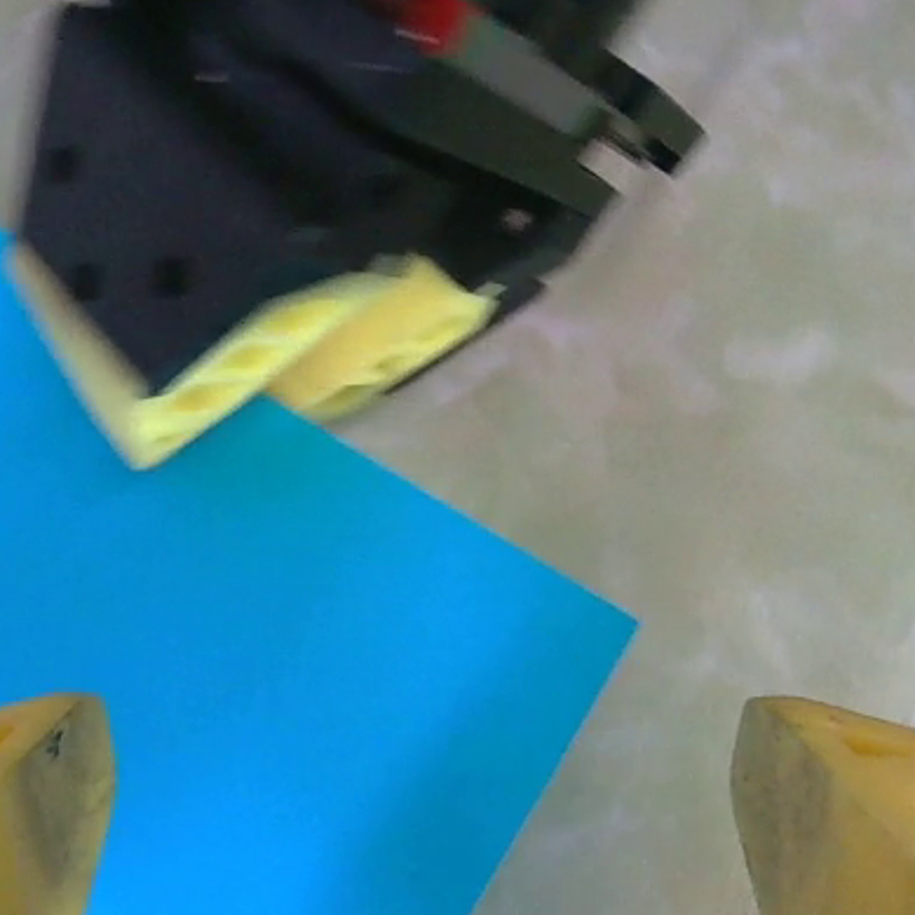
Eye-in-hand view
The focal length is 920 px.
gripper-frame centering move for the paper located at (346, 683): left 13mm, then down 46mm
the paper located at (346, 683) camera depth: 156mm
